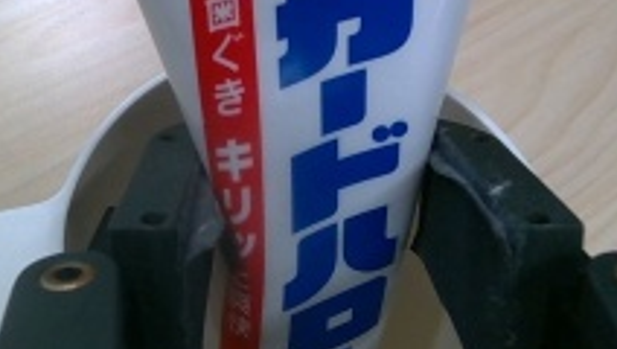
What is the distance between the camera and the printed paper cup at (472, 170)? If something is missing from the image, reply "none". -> none
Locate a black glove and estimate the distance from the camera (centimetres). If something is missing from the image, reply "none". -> none
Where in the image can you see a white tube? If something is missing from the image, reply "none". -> (327, 88)
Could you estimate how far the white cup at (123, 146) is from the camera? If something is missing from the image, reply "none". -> 9.2 centimeters
